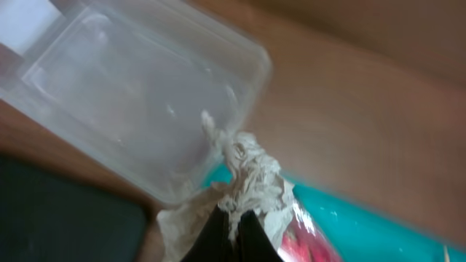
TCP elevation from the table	8.9 inches
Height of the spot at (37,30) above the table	1.1 inches
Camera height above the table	12.8 inches
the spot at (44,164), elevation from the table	0.0 inches
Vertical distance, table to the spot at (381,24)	0.9 inches
